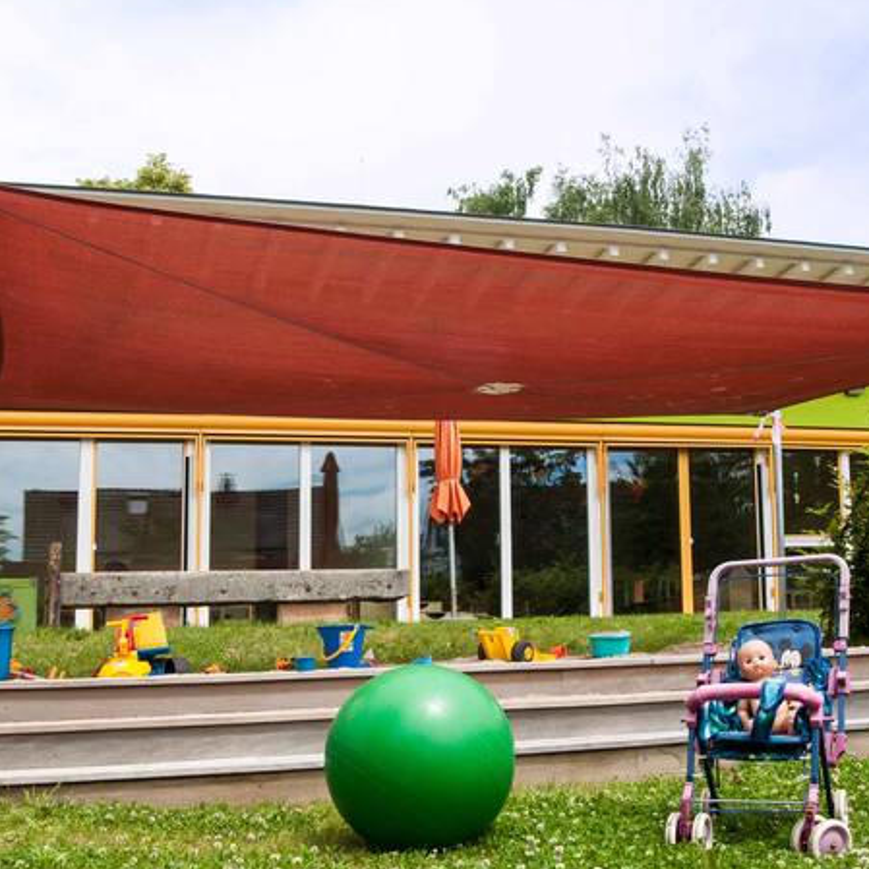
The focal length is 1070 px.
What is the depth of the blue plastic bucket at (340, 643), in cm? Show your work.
Edges: (317, 629), (368, 629)
Actual size ≈ 31.1 cm
Size in the image = 368 − 317 = 51 px
Depth = focal length × actual size / size in the image = 1070 × 31.1 / 51 = 652.5 cm
